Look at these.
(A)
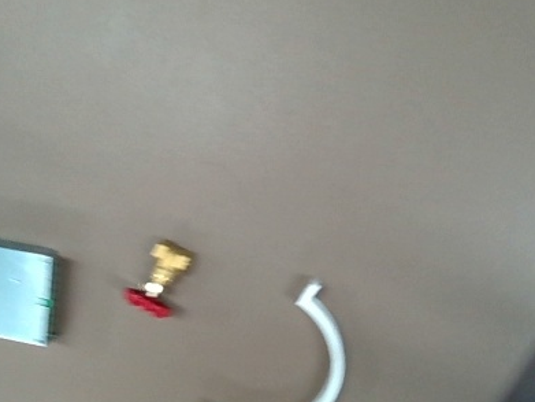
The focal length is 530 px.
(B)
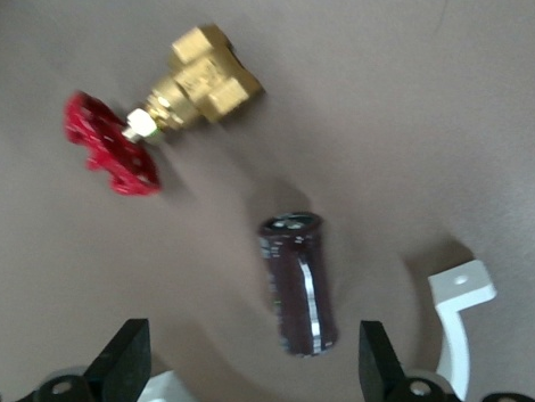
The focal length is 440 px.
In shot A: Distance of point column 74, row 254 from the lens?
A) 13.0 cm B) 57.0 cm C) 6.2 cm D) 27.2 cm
B)
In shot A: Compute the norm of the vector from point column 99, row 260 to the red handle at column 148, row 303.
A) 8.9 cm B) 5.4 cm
A)
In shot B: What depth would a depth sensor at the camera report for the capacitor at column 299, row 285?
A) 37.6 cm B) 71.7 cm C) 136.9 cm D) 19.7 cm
D)
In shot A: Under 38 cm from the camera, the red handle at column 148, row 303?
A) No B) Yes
A)
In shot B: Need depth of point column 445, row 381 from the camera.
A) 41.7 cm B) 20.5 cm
B)
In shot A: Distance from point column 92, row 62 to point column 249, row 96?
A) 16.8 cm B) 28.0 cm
A)
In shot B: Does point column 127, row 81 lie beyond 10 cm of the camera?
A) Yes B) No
A)
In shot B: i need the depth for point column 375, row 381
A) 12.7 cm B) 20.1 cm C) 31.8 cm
A)
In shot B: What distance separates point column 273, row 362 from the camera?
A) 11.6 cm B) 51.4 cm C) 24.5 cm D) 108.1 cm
C)
